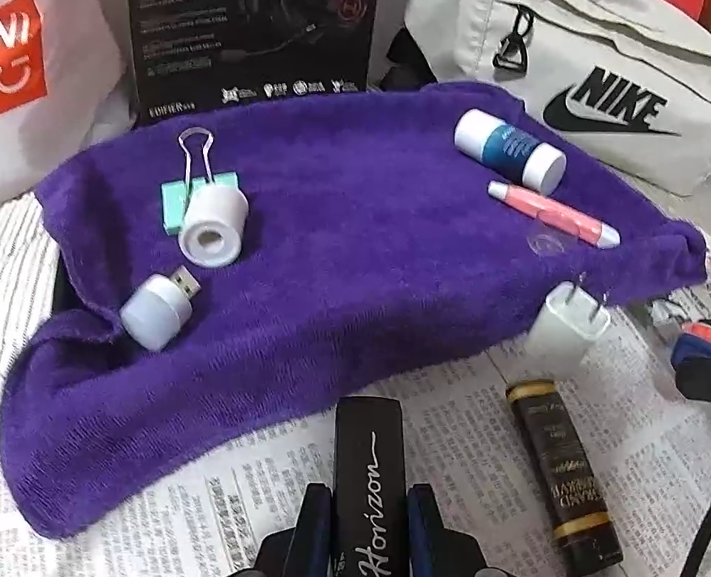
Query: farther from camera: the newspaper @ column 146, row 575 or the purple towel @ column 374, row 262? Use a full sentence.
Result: Comparing the purple towel @ column 374, row 262 and the newspaper @ column 146, row 575, the more distant object is the purple towel.
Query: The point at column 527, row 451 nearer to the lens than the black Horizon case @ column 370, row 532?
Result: no
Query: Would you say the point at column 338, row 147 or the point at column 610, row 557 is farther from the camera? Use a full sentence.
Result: Looking at the point at column 338, row 147 and the point at column 610, row 557, the one further back is the point at column 338, row 147.
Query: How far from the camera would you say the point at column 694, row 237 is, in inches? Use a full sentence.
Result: The depth of the point at column 694, row 237 is 8.6 in.
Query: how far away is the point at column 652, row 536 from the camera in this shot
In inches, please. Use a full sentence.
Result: The point at column 652, row 536 lies at roughly 4.6 in from the camera.
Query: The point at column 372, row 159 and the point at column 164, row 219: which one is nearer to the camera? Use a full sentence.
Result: Weighing the point at column 372, row 159 against the point at column 164, row 219 for camera distance, the nearer is the point at column 164, row 219.
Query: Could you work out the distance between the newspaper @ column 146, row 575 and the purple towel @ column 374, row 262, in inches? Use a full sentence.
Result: The distance separating the newspaper @ column 146, row 575 and the purple towel @ column 374, row 262 is roughly 6.5 in.
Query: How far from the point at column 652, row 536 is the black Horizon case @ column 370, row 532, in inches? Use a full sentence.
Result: distance from the black Horizon case @ column 370, row 532 to the point at column 652, row 536 is roughly 4.5 in
